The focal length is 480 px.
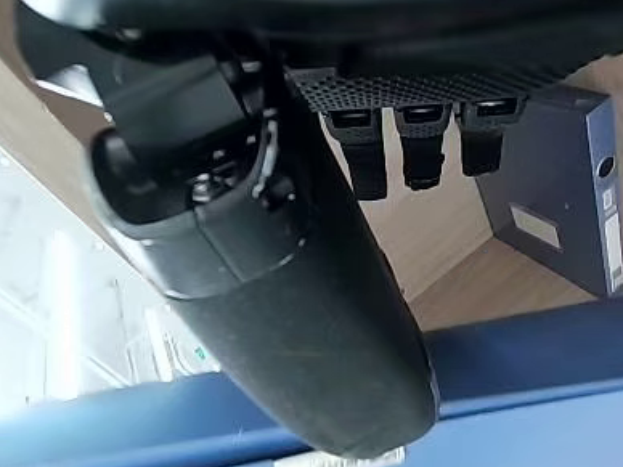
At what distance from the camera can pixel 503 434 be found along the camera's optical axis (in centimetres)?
13.5

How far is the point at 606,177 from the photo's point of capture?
0.479m

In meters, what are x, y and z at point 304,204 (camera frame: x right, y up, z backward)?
(-0.001, 0.004, -0.063)

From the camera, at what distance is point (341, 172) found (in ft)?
0.243

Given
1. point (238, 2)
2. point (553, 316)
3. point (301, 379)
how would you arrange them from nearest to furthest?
point (238, 2) → point (301, 379) → point (553, 316)

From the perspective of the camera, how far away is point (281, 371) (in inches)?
3.09

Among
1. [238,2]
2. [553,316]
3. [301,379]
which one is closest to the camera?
[238,2]

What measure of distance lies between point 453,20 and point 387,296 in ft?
0.157

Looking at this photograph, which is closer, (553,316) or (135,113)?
(135,113)

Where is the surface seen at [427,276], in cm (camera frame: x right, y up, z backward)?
(17.4, -6.5, -71.3)

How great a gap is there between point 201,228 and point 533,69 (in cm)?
4.6

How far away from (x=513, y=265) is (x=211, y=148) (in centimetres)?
70.9

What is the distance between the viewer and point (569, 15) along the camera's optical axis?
48 mm

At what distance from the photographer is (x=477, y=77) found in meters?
0.064

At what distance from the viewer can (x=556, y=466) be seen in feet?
0.478

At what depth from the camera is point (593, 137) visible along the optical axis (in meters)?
0.449

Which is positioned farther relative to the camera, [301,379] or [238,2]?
[301,379]

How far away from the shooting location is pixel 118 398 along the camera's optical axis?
15.2cm

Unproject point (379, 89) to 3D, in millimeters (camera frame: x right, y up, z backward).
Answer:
(10, 21, -70)

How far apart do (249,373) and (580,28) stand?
0.215ft

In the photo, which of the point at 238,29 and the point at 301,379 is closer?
the point at 238,29

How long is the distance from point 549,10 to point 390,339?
5.8 centimetres

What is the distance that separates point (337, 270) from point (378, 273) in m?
0.012
